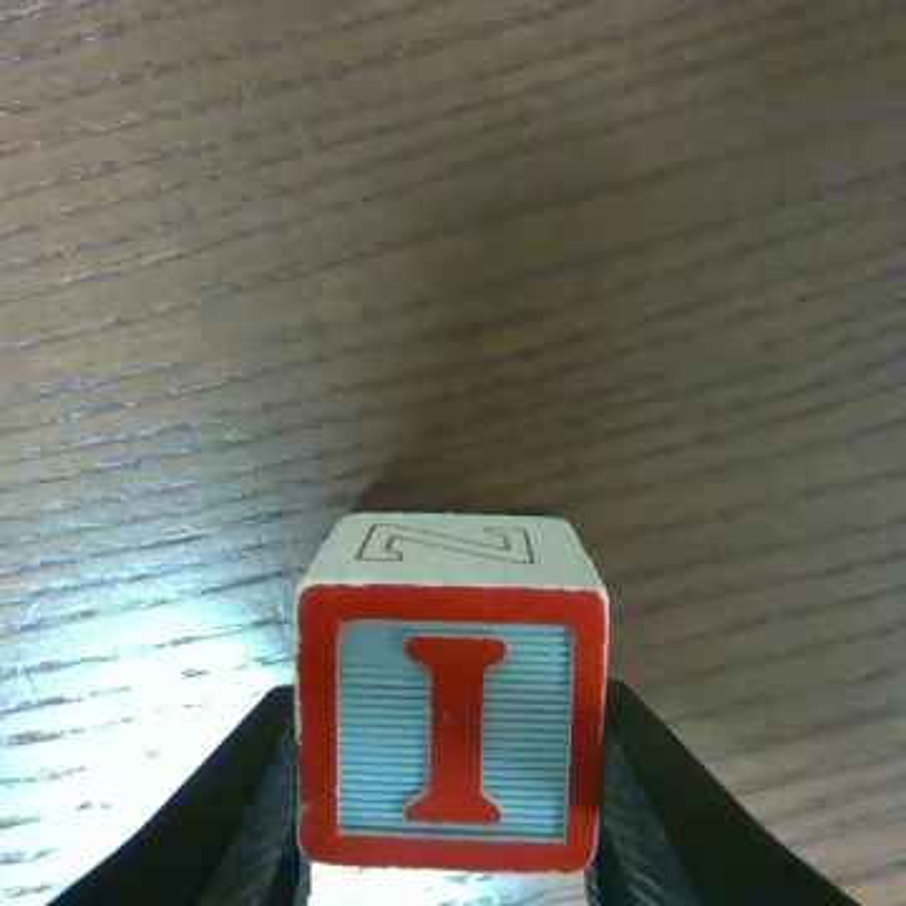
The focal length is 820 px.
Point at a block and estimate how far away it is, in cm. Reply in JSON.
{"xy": [451, 602], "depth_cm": 7.9}
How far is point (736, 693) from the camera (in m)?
0.109
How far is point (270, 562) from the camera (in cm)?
10.9
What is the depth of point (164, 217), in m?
0.104
